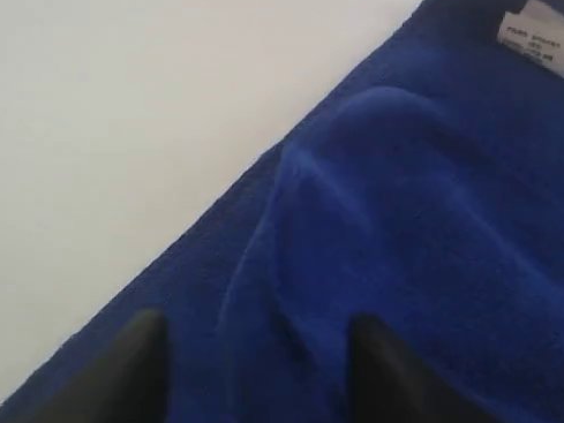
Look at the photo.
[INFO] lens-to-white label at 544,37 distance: 19.2 cm.
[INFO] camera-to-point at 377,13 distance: 22.8 cm.
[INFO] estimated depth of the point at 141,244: 21.2 cm.
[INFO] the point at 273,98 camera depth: 22.4 cm.
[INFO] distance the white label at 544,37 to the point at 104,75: 17.2 cm.
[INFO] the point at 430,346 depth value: 17.0 cm.
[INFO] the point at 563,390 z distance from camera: 16.0 cm.
